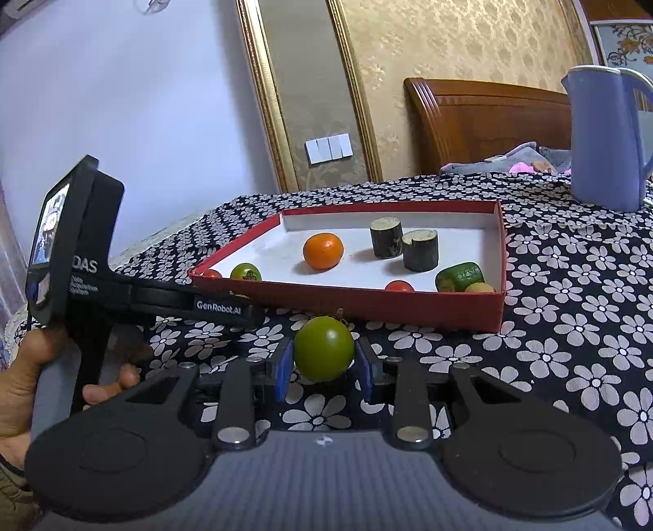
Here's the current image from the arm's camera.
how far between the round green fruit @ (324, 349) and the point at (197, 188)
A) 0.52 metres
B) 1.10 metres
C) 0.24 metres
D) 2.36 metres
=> B) 1.10 metres
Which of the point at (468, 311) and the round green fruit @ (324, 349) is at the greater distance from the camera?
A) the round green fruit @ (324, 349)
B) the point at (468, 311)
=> B) the point at (468, 311)
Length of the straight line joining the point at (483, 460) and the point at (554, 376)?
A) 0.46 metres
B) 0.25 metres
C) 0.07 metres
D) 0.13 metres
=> D) 0.13 metres
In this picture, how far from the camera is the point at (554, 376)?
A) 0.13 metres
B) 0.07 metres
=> A) 0.13 metres
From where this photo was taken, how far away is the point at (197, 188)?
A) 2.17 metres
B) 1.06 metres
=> B) 1.06 metres
